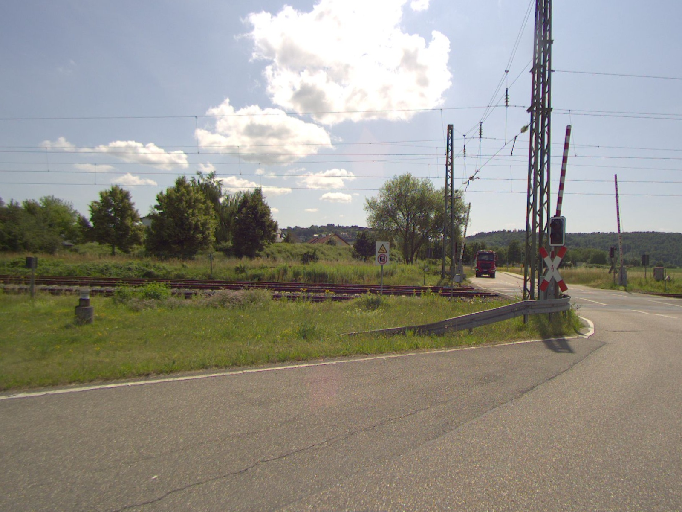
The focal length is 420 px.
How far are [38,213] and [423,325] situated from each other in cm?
5243

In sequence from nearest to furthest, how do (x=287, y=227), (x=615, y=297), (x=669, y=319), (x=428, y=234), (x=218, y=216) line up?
1. (x=669, y=319)
2. (x=615, y=297)
3. (x=428, y=234)
4. (x=218, y=216)
5. (x=287, y=227)

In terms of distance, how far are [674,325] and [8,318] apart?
16498mm

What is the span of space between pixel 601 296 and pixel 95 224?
4615cm

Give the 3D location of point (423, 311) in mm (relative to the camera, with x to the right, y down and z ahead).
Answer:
(2217, 1434, 11110)

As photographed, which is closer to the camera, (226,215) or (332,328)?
(332,328)

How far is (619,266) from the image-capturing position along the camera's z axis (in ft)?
92.9

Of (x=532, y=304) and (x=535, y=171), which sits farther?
(x=535, y=171)

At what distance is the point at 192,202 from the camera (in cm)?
4226

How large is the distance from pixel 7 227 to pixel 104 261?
18.5 metres

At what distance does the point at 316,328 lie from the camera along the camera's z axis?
844cm

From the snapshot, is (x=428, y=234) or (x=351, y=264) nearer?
(x=351, y=264)

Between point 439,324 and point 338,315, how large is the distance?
11.5 feet

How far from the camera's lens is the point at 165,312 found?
12.3 metres

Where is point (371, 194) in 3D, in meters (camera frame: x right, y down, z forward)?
(4.10, -7.72, 54.65)

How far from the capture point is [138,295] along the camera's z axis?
1503 centimetres

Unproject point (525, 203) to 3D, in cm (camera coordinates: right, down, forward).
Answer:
(634, -173, 1408)

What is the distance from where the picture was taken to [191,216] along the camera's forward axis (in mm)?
40710

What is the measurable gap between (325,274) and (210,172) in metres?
29.7

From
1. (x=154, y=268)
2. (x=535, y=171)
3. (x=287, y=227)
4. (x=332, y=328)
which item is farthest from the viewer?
(x=287, y=227)

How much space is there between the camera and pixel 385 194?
54.2 metres

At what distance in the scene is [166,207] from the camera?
40848 millimetres

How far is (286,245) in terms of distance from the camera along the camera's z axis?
58551 mm
